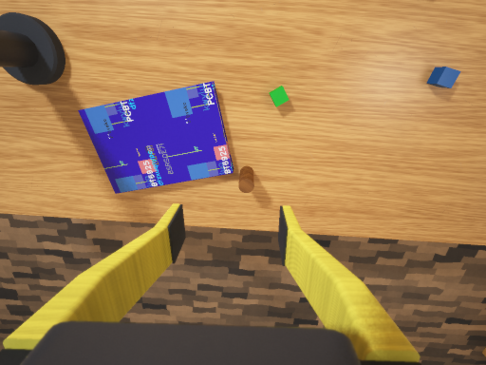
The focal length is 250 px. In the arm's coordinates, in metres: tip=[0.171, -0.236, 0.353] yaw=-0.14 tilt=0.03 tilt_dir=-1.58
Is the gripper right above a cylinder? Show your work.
Cylinder: at (246, 180)
Where the gripper would land: (243, 124)
Offset right in the picture: about 0.005 m
Offset up in the picture: about -0.073 m
Picture right, in the arm's axes = (cos(yaw), sin(yaw)) = (cos(-0.14), sin(-0.14)) = (0.990, -0.140)
Picture up, in the arm's axes = (-sin(yaw), cos(yaw)) = (0.140, 0.990)
Move = offset right * picture right + offset up * picture up = 0.005 * (0.990, -0.140) + (-0.073) * (0.140, 0.990) = (-0.005, -0.073) m
Target = tip + move = (0.171, -0.236) + (-0.005, -0.073) = (0.166, -0.309) m
Distance to move = sqrt((-0.005)^2 + (-0.073)^2) = 0.073 m
Lined up (within 0.02 m)? 0.073 >= 0.02, so no
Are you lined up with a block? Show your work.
Block: at (278, 96)
Where the gripper would land: (243, 124)
Offset right in the picture: about 0.051 m
Offset up in the picture: about 0.044 m
Picture right, in the arm's axes = (cos(yaw), sin(yaw)) = (cos(-0.14), sin(-0.14)) = (0.990, -0.140)
Picture up, in the arm's axes = (-sin(yaw), cos(yaw)) = (0.140, 0.990)
Move = offset right * picture right + offset up * picture up = 0.051 * (0.990, -0.140) + 0.044 * (0.140, 0.990) = (0.057, 0.036) m
Target = tip + move = (0.171, -0.236) + (0.057, 0.036) = (0.228, -0.200) m
Distance to move = sqrt(0.057^2 + 0.036^2) = 0.067 m
Lined up (within 0.02 m)? 0.067 >= 0.02, so no
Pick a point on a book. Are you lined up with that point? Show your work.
Book: at (160, 138)
Where the gripper would land: (243, 124)
Offset right in the picture: about -0.129 m
Offset up in the picture: about -0.018 m
Picture right, in the arm's axes = (cos(yaw), sin(yaw)) = (cos(-0.14), sin(-0.14)) = (0.990, -0.140)
Picture up, in the arm's axes = (-sin(yaw), cos(yaw)) = (0.140, 0.990)
Move = offset right * picture right + offset up * picture up = -0.129 * (0.990, -0.140) + (-0.018) * (0.140, 0.990) = (-0.130, 0.000) m
Target = tip + move = (0.171, -0.236) + (-0.130, 0.000) = (0.041, -0.236) m
Distance to move = sqrt((-0.130)^2 + 0.000^2) = 0.130 m
Lined up (within 0.02 m)? 0.130 >= 0.02, so no
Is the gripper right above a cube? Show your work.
Cube: at (443, 77)
Where the gripper would land: (243, 124)
Offset right in the picture: about 0.276 m
Offset up in the picture: about 0.068 m
Picture right, in the arm's axes = (cos(yaw), sin(yaw)) = (cos(-0.14), sin(-0.14)) = (0.990, -0.140)
Picture up, in the arm's axes = (-sin(yaw), cos(yaw)) = (0.140, 0.990)
Move = offset right * picture right + offset up * picture up = 0.276 * (0.990, -0.140) + 0.068 * (0.140, 0.990) = (0.283, 0.029) m
Target = tip + move = (0.171, -0.236) + (0.283, 0.029) = (0.454, -0.207) m
Distance to move = sqrt(0.283^2 + 0.029^2) = 0.284 m
Lined up (within 0.02 m)? 0.284 >= 0.02, so no
